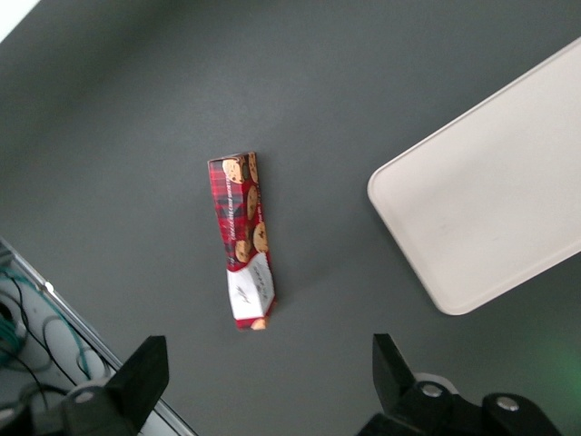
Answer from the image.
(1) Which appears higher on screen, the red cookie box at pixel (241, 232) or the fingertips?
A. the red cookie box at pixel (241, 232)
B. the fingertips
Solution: A.
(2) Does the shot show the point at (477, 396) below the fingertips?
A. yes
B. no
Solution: A.
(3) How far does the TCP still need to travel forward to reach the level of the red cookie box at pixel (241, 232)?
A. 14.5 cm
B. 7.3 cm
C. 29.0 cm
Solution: C.
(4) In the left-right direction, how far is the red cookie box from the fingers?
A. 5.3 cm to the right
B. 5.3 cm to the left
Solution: B.
